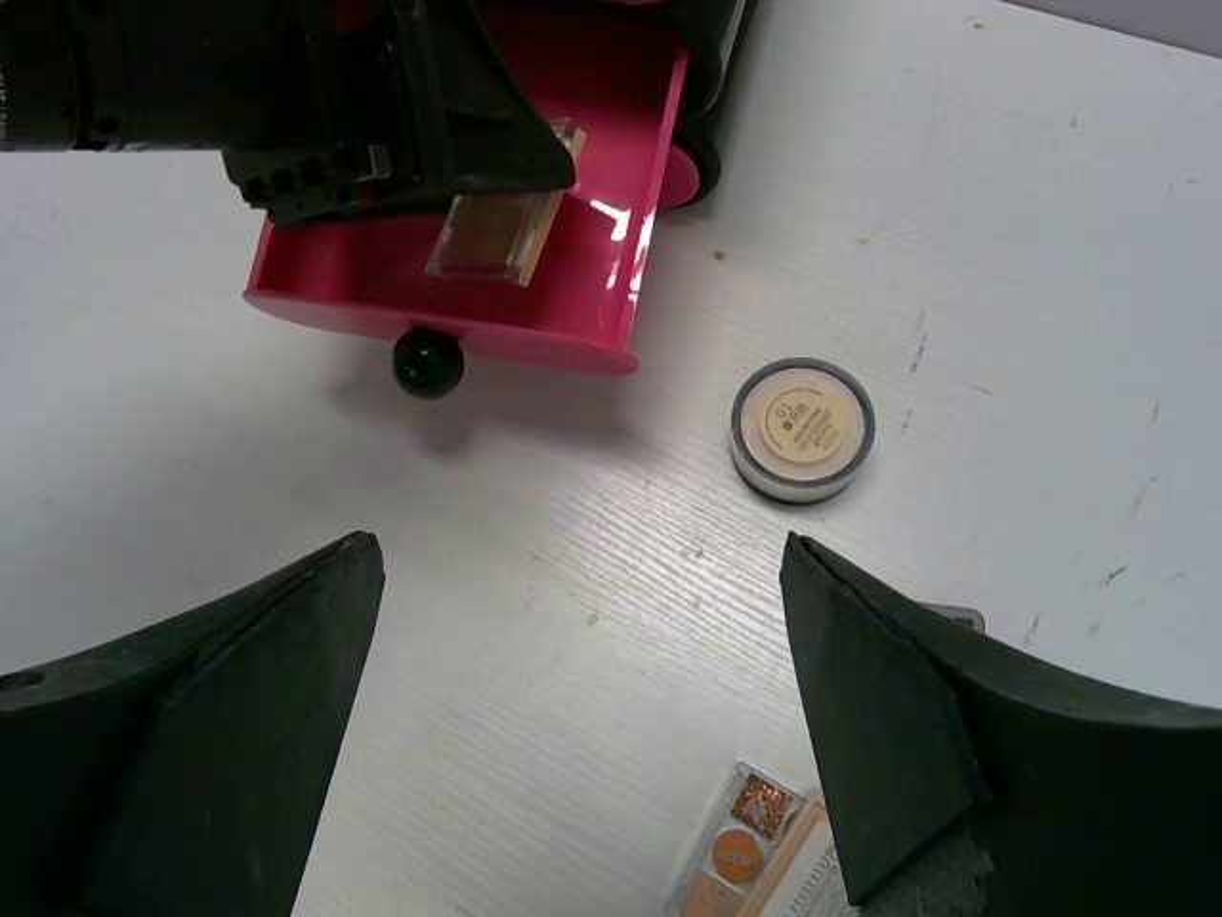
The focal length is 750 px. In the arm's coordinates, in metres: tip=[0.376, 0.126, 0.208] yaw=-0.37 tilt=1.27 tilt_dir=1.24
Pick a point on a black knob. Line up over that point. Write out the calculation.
Black knob: at (430, 363)
Spot straight below the gripper: (648, 669)
Gap right in the picture ≈ -0.084 m
Gap up in the picture ≈ 0.114 m
Picture right, in the arm's axes = (cos(yaw), sin(yaw)) = (cos(-0.37), sin(-0.37)) = (0.932, -0.362)
Picture up, in the arm's axes = (-sin(yaw), cos(yaw)) = (0.362, 0.932)
Move = gap right * picture right + gap up * picture up = -0.084 * (0.932, -0.362) + 0.114 * (0.362, 0.932) = (-0.037, 0.137) m
Goal = tip + move = (0.376, 0.126) + (-0.037, 0.137) = (0.339, 0.263) m
Distance to move = sqrt((-0.037)^2 + 0.137^2) = 0.142 m
Lined up to begin with (within 0.02 m)? 0.142 >= 0.02, so no
